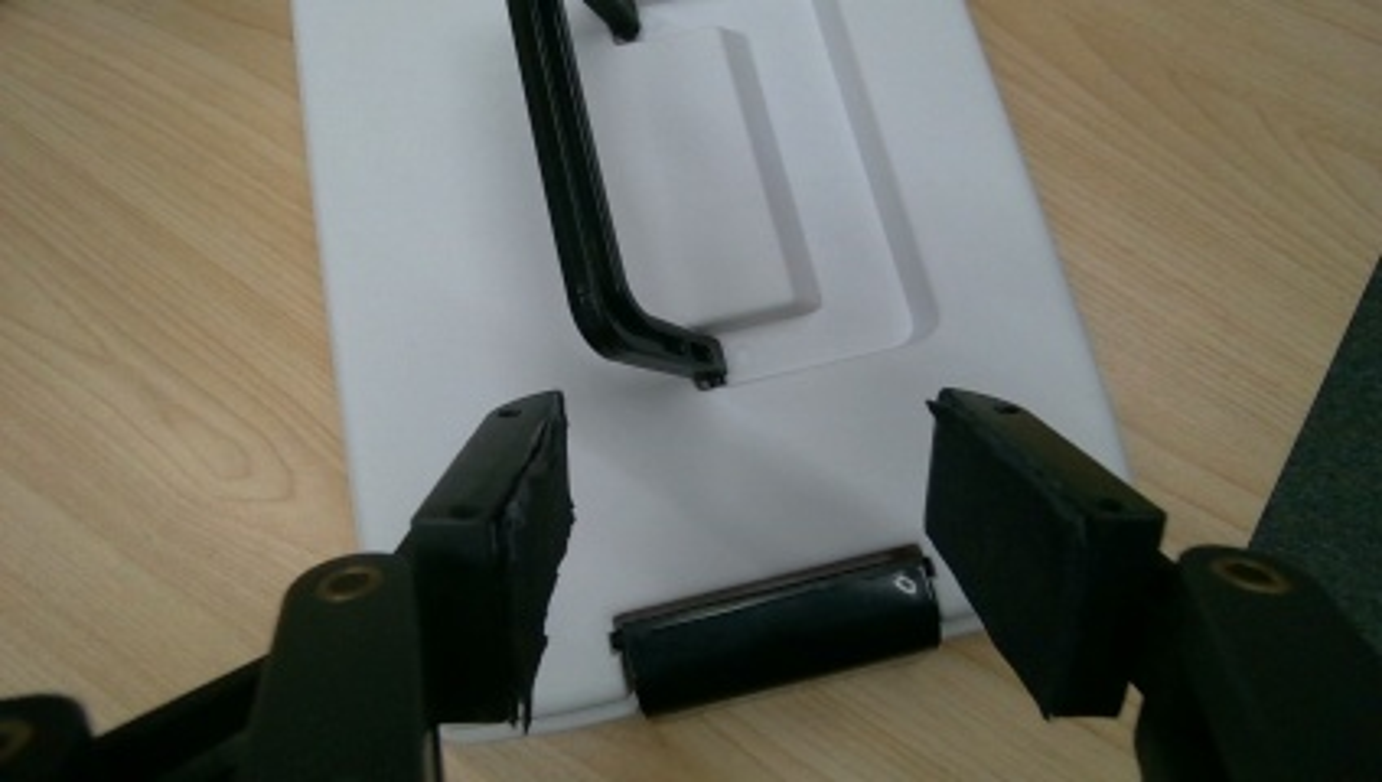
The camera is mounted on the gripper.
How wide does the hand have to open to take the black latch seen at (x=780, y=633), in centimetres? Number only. 2.1
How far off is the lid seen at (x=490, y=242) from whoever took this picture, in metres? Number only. 0.182
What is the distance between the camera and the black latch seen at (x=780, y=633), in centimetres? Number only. 15.5
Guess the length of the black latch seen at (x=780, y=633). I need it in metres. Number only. 0.070
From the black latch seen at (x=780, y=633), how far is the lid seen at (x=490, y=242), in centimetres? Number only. 11.9
